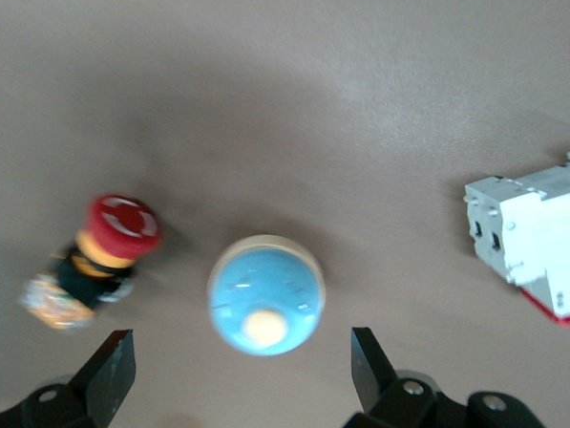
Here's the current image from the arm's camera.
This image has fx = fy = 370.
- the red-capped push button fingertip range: 7.9 centimetres.
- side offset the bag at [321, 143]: No bag in view.
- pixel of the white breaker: [522, 232]
